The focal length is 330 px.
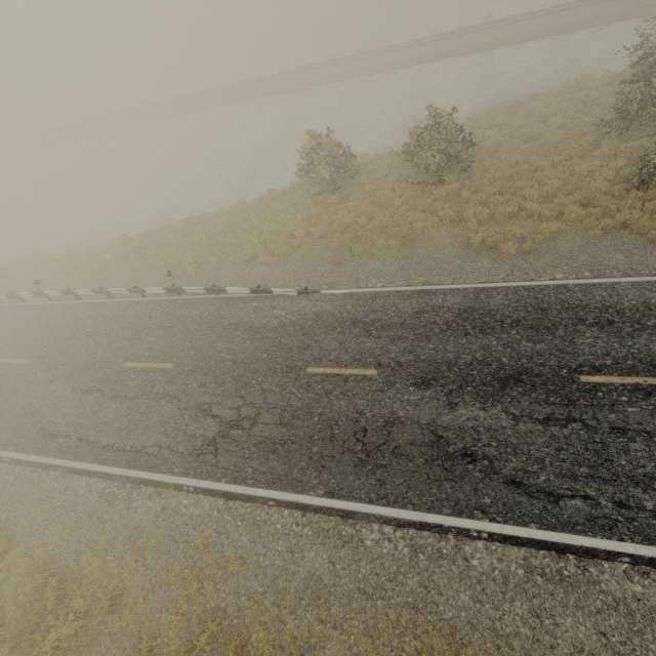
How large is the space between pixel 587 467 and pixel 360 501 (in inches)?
200

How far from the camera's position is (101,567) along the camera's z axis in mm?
8367

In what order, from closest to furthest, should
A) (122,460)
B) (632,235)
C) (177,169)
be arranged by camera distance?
(122,460) < (632,235) < (177,169)

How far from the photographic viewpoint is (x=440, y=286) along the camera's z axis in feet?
37.9

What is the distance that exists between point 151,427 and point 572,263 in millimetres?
14898

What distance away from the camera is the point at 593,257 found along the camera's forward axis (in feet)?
36.1

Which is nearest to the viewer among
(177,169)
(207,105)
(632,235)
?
(632,235)

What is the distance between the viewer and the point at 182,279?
15820 mm

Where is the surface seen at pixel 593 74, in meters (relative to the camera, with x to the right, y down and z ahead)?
(16.35, -15.59, 20.16)

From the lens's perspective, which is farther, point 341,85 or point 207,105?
point 207,105

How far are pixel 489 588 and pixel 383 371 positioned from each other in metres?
5.30

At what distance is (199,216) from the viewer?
1919 centimetres

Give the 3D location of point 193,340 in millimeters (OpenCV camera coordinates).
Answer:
(-5150, 490, 12531)

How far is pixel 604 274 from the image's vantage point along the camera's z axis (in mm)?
10477

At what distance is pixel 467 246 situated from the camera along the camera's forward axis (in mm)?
12750

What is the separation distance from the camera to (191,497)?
8969 millimetres

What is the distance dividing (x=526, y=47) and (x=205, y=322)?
1285 inches

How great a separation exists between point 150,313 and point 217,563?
1040 cm

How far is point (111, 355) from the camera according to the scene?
42.9ft

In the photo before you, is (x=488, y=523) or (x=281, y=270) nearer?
(x=488, y=523)

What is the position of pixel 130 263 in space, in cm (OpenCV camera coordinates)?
(-1080, -351, 1795)

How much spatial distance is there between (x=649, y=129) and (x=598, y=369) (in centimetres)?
1343

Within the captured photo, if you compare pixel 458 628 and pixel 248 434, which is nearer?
pixel 458 628
